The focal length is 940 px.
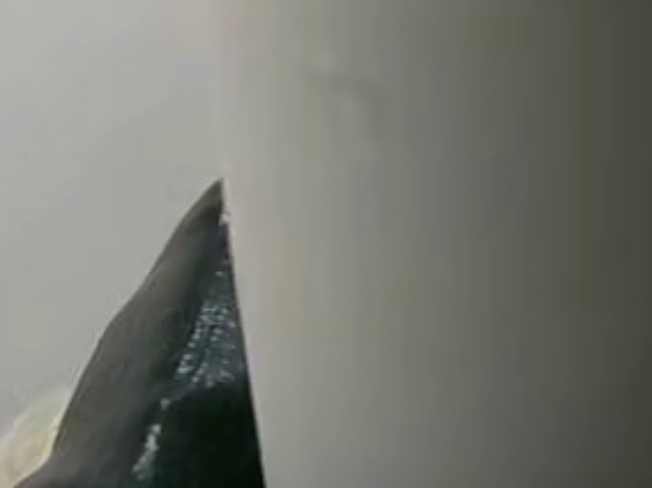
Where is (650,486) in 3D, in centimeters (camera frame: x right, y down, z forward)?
(2.2, 1.6, 6.4)

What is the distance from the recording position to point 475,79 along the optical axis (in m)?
0.05

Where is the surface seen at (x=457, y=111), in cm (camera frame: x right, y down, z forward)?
(0.8, -0.8, 5.4)

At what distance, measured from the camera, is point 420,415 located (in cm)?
6.6

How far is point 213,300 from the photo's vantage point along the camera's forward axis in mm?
71

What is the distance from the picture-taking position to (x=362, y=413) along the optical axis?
0.07 m

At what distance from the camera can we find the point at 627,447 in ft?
0.21

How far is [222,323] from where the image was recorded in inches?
2.78

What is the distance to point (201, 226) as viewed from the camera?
0.07 metres

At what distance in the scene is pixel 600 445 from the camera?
0.209ft

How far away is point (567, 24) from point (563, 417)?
2.7 cm

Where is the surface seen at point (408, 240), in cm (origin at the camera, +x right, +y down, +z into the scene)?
(0.5, 0.0, 6.0)

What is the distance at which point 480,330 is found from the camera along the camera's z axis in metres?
0.06
